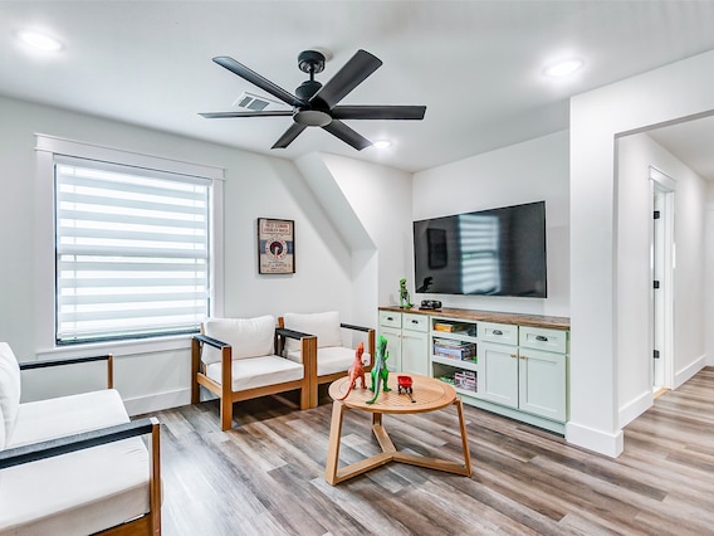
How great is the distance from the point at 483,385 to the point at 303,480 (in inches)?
74.8

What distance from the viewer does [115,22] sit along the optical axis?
1.96 metres

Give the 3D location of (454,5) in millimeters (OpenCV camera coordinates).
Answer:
(463, -1250, 1862)

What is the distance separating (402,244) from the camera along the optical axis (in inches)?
191

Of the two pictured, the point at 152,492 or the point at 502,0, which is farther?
the point at 502,0

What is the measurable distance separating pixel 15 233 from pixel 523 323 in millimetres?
4018

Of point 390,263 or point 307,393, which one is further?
point 390,263

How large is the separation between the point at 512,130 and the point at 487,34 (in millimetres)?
1601

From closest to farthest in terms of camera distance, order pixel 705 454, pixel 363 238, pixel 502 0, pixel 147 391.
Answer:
pixel 502 0 < pixel 705 454 < pixel 147 391 < pixel 363 238

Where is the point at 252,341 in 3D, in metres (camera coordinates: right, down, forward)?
(-1.03, 0.72, 3.79)

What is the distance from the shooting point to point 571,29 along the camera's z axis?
6.73ft

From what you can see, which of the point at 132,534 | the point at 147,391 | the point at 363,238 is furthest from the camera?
the point at 363,238

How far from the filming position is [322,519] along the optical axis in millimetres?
2003

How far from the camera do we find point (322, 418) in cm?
339

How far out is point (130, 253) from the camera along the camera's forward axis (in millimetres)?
3405

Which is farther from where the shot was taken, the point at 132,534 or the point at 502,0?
the point at 502,0

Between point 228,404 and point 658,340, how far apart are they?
4.29 metres

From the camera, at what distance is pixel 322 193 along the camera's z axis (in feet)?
14.8

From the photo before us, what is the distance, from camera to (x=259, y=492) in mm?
2247

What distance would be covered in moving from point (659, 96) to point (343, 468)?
3.05 metres

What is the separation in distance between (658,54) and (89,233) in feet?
13.9

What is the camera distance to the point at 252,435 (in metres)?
3.02

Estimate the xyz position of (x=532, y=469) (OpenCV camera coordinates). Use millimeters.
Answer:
(1117, 1288, 2502)
